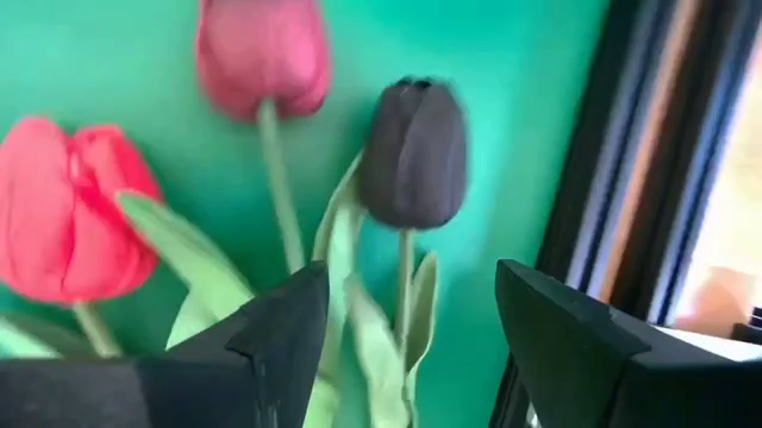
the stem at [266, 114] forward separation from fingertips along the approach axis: 20 mm.
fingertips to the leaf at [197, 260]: Left 61 mm, up 6 mm, back 2 mm.
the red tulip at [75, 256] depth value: 95 mm.
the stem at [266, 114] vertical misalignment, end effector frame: Up 43 mm.
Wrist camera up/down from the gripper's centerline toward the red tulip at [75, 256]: Up.
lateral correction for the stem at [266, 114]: Left.
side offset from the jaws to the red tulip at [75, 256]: Left 87 mm.
